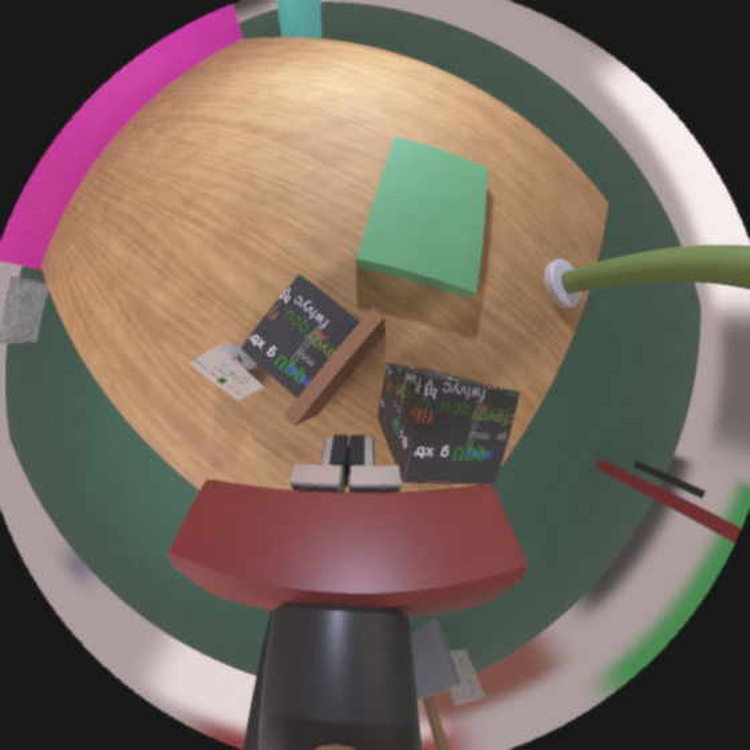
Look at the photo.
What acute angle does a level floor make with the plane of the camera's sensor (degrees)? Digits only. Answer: 8
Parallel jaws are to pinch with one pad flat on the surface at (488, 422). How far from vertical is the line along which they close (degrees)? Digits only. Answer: 0
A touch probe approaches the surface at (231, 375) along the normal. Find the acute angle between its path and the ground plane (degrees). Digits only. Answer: 39
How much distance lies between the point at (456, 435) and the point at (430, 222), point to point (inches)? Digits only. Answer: 10.7
